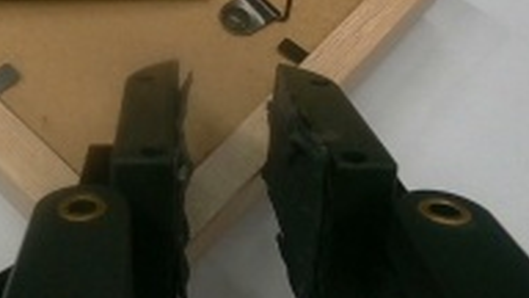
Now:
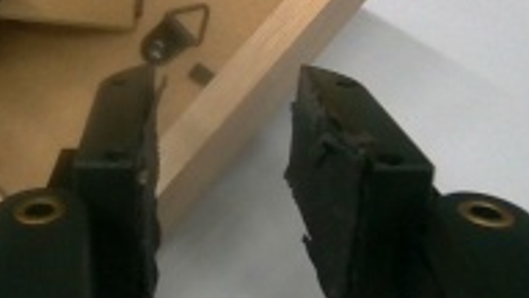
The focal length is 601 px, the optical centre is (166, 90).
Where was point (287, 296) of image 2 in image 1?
hidden
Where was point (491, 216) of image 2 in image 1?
on the gripper
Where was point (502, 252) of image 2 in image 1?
on the gripper
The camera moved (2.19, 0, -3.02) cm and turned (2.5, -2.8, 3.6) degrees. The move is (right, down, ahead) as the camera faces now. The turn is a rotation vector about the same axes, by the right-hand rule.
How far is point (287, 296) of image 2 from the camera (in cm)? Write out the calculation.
Match in image 1: hidden, so can't triangulate
Depth by eye ≈ 15.0 cm
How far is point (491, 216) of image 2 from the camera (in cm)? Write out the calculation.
Match in image 1: it moves with the camera, so can't triangulate
Depth by eye ≈ 7.0 cm
